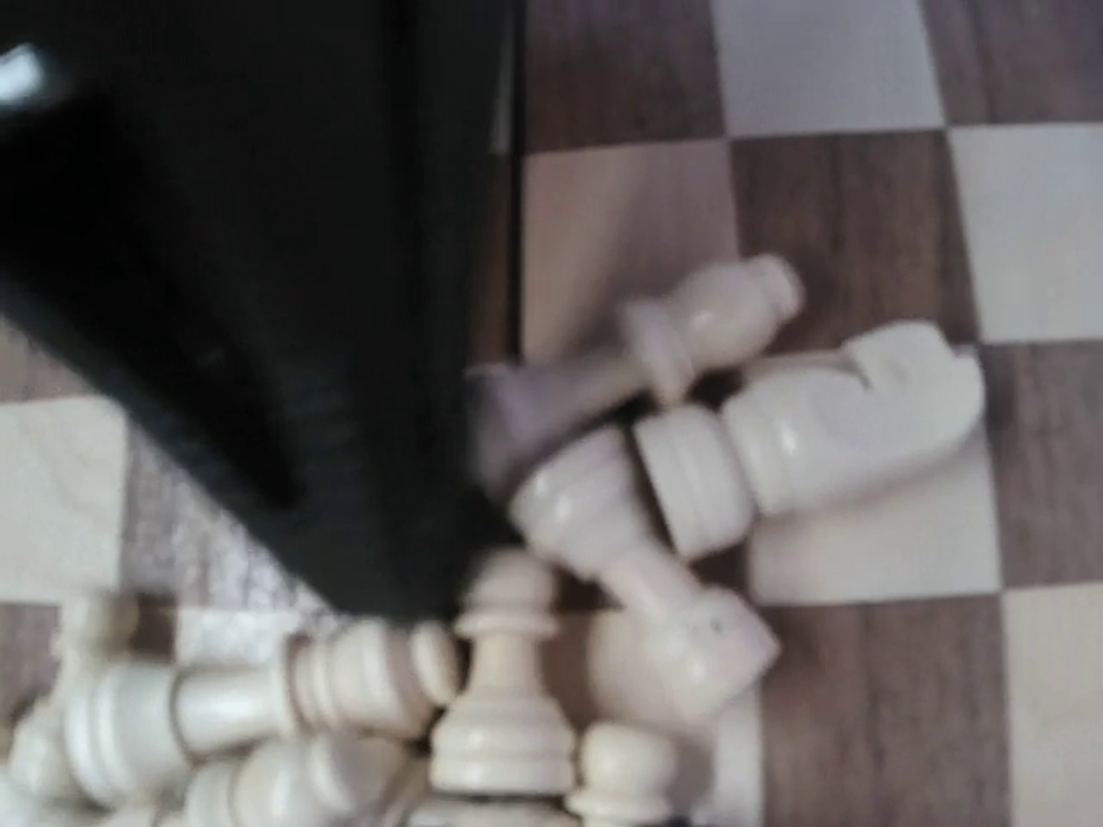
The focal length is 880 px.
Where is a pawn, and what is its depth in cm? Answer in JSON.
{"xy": [504, 741], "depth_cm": 8.7}
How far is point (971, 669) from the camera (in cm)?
9.5
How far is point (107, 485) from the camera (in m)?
0.12
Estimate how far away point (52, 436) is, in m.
0.12
